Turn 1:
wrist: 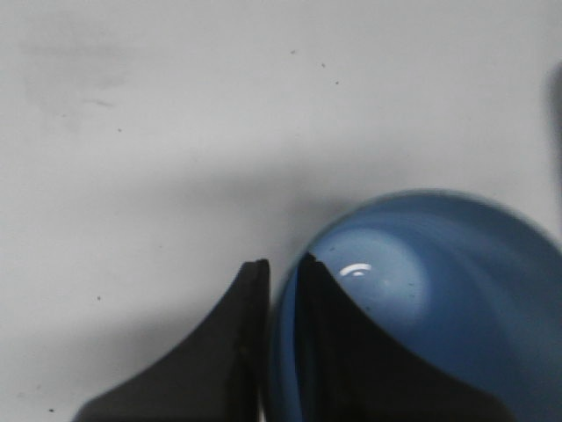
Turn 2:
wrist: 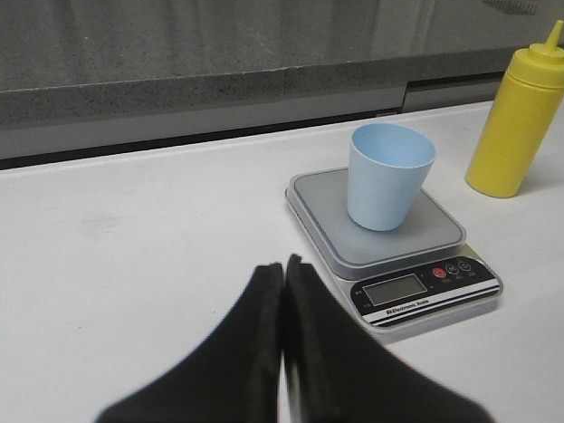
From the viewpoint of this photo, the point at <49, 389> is 12.8 inches away.
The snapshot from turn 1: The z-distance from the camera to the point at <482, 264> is 6.6 inches.
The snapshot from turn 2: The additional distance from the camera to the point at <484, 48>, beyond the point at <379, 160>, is 10.3 inches.
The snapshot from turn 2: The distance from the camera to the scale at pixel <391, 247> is 16.1 inches.
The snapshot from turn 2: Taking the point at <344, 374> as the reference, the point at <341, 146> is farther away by 21.5 inches.
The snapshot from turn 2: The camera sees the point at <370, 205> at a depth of 15.8 inches.
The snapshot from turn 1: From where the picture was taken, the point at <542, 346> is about 5.9 inches away.
